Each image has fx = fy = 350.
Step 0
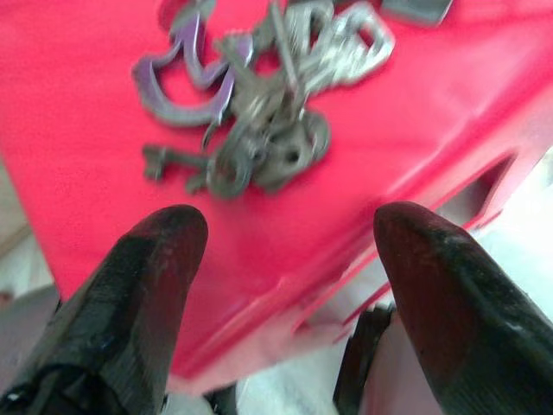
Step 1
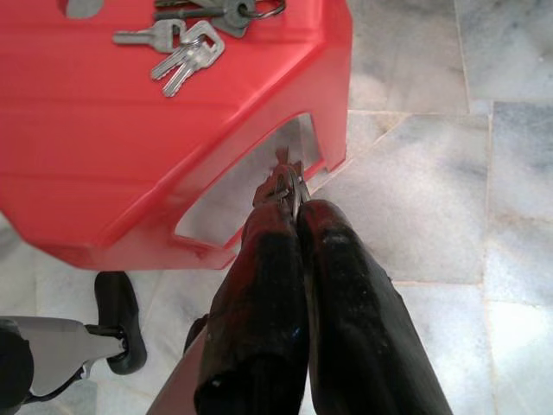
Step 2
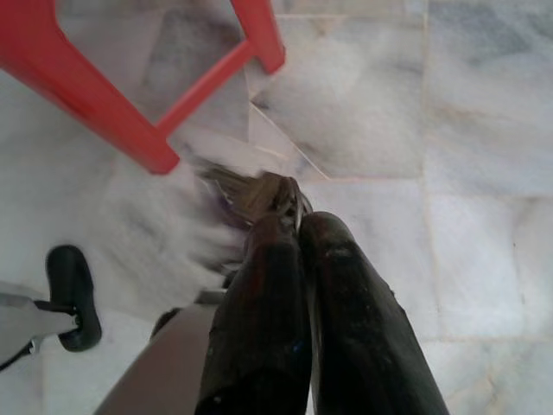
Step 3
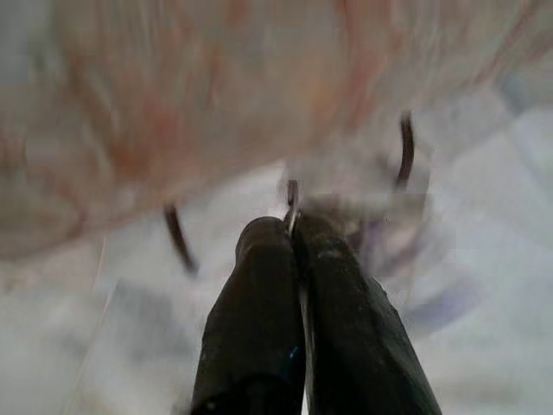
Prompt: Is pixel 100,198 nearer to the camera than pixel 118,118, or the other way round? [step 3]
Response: pixel 118,118

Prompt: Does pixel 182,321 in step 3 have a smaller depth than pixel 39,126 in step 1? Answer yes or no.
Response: no

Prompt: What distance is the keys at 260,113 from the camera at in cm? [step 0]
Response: 11.2 cm

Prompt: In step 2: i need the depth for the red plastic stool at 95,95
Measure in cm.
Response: 39.2 cm

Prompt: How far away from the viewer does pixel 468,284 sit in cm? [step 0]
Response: 6.1 cm

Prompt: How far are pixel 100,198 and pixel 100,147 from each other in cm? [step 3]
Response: 10.4 cm

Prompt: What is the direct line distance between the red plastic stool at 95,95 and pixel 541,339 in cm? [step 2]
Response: 80.2 cm

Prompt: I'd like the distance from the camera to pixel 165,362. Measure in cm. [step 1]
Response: 65.6 cm

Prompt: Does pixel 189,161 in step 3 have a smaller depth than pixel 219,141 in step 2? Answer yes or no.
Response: yes

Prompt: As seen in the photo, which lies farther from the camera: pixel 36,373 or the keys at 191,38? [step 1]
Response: pixel 36,373

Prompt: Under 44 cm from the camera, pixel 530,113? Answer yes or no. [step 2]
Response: no

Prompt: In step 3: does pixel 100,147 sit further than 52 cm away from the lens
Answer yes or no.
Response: no

